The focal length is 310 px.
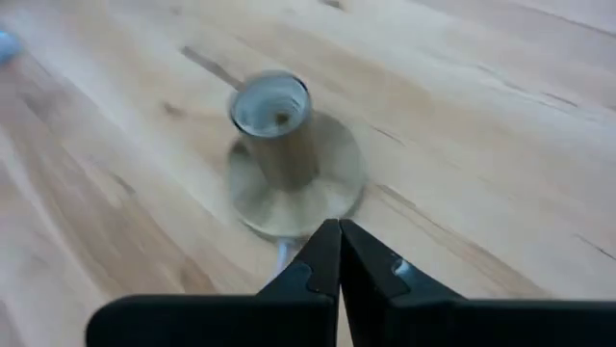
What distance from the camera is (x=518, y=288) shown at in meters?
0.169

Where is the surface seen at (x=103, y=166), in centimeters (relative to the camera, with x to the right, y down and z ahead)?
(-16.6, -0.8, 24.9)

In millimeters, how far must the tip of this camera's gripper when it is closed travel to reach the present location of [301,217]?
92

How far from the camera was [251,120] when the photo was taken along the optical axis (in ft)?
0.506

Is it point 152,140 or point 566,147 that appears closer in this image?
point 566,147

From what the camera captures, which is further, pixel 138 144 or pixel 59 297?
pixel 138 144

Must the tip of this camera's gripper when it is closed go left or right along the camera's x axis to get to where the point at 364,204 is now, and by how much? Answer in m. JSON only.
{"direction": "right", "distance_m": 0.026}

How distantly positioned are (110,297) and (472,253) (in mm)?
225

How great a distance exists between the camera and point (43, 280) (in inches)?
8.18

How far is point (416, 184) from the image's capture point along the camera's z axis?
0.206 metres

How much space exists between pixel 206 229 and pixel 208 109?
108mm

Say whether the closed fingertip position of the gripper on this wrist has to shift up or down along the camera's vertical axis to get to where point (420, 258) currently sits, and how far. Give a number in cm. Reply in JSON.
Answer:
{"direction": "down", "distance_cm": 3.1}

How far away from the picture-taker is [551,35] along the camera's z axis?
0.252 m

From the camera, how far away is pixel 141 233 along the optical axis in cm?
21.5

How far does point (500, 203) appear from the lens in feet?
0.631

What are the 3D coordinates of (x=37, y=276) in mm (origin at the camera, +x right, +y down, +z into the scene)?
(-186, 69, 210)

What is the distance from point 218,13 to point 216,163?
18.6cm

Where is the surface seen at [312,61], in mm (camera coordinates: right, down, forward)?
(3, -101, 274)

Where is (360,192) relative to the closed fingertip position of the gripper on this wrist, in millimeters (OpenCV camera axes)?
(24, -7, 99)

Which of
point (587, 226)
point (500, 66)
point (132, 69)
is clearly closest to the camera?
point (587, 226)

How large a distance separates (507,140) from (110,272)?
0.283 m

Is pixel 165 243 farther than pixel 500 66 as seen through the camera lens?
No

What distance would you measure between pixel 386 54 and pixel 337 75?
0.047 m

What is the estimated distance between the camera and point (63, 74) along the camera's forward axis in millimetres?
313

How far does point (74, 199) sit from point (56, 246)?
0.121 ft

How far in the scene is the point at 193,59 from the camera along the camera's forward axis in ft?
0.973

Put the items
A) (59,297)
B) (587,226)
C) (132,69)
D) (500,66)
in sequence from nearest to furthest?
(587,226) → (59,297) → (500,66) → (132,69)
